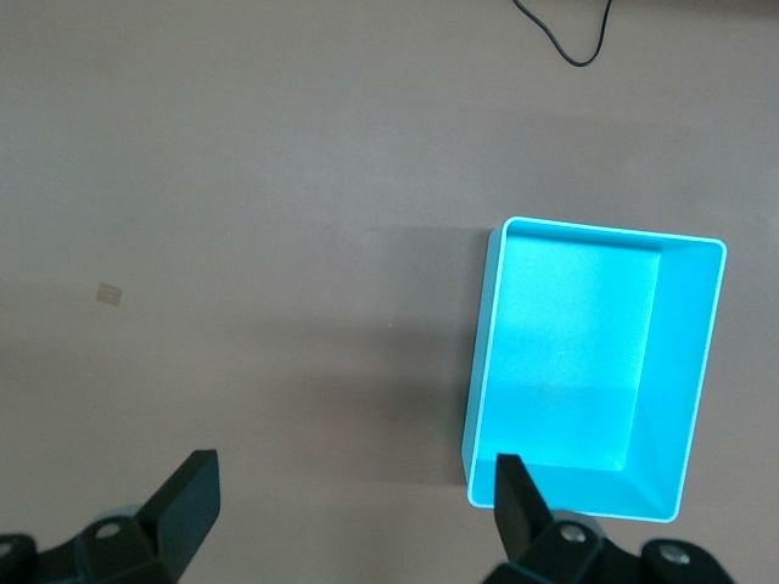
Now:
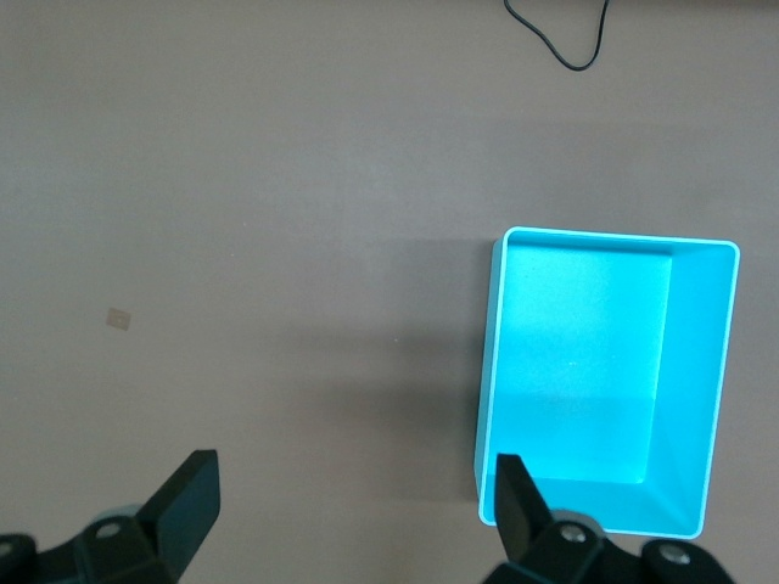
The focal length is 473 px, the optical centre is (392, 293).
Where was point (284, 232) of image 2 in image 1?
[282, 213]
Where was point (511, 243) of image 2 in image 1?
[509, 234]
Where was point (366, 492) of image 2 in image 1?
[355, 474]
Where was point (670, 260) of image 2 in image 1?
[658, 257]
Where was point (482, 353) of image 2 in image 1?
[474, 340]
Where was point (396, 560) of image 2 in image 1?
[382, 541]
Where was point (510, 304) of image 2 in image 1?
[504, 294]
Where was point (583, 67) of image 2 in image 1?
[585, 63]
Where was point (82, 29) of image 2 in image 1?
out of view
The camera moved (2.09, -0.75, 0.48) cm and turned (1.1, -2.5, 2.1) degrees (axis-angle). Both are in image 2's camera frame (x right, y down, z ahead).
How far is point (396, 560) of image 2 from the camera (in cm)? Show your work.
Same point in image 1: (382, 541)
Lens distortion: small
Without the rotation = (382, 541) rotated by (-1.1, 2.5, -2.1) degrees = (412, 553)
Parallax in x = 412 - 396 = 16 px
Pixels from centre = 412 - 392 = 20 px
Depth = (focal length · move right - pixels from centre · move ahead) / parallax = (473 · 2.09 - 20 · 0.48) / 16 = (988.57 - 9.6) / 16 = 978.97 / 16 = 61.2 cm
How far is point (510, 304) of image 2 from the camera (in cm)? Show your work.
Same point in image 1: (504, 294)
Lens distortion: small
Without the rotation = (504, 294) rotated by (-1.1, 2.5, -2.1) degrees = (526, 299)
Parallax in x = 526 - 510 = 16 px
Pixels from centre = 526 - 392 = 134 px
Depth = (focal length · move right - pixels from centre · move ahead) / parallax = (473 · 2.09 - 134 · 0.48) / 16 = (988.57 - 64.32) / 16 = 924.25 / 16 = 57.8 cm
